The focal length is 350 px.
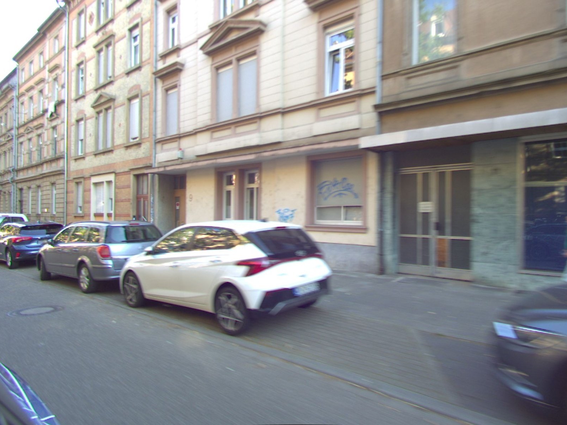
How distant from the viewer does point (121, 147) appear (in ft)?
60.5

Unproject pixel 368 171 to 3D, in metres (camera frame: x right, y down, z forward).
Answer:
(2.19, -1.02, 9.01)

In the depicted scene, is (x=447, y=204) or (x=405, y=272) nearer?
(x=447, y=204)

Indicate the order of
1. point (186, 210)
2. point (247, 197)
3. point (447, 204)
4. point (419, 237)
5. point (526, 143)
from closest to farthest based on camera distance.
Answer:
point (526, 143), point (447, 204), point (419, 237), point (247, 197), point (186, 210)

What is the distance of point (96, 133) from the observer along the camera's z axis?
67.4 feet

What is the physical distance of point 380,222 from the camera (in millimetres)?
8745

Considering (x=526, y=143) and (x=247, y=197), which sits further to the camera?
(x=247, y=197)

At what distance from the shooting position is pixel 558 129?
634 cm

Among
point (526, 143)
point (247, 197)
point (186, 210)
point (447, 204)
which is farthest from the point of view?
point (186, 210)

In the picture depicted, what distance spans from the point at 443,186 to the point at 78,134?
73.2 ft

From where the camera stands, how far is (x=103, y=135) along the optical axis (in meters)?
19.8

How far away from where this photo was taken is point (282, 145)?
10964mm

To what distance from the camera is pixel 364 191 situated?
910 cm

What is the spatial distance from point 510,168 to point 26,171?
3372cm

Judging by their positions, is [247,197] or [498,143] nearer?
[498,143]

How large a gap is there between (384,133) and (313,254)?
16.1ft

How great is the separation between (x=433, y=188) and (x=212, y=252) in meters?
5.71

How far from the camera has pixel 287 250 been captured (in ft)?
15.5

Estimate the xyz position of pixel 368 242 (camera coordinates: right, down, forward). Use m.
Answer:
(2.19, 0.75, 9.01)

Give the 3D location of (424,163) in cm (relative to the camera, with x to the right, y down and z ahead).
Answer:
(343, -117, 842)

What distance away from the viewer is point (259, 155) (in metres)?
10.8

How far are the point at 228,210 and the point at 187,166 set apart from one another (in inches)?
85.7

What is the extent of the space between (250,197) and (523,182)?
852 cm
